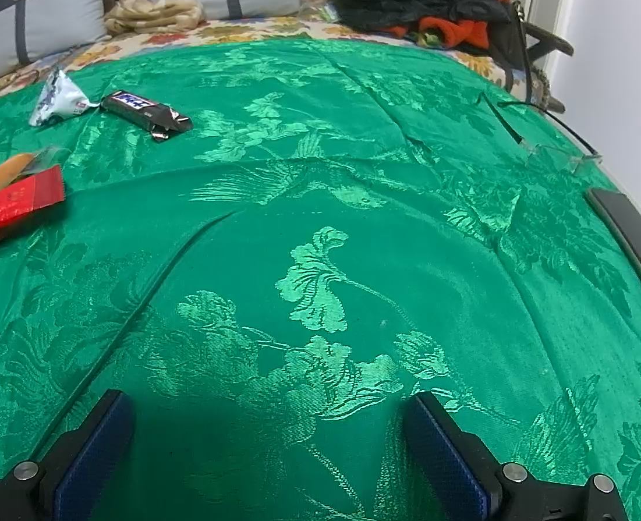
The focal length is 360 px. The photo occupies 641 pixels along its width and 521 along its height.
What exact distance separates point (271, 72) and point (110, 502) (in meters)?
0.365

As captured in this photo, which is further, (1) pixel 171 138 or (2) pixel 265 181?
(1) pixel 171 138

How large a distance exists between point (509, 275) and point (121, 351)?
17.7 cm

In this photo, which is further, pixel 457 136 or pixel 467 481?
pixel 457 136

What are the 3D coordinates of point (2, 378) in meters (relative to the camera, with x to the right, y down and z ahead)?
(-0.126, 0.045, 0.095)

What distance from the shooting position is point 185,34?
30.89 inches

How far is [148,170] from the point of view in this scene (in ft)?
0.633

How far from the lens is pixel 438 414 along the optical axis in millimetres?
95

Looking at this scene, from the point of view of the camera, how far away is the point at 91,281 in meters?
0.134

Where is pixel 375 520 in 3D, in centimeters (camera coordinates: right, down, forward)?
(2.0, 7.7, 8.7)

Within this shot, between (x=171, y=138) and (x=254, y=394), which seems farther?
(x=171, y=138)

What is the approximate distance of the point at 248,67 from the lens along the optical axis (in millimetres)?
338

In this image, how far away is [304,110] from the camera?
26.0 cm

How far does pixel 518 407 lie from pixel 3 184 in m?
0.310

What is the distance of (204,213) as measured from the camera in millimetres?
169

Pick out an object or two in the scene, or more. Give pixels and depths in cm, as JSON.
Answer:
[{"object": "small silver pouch", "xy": [58, 97], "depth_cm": 23.4}]

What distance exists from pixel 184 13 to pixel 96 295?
104.6 centimetres

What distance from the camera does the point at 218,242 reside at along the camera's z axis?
0.156 metres
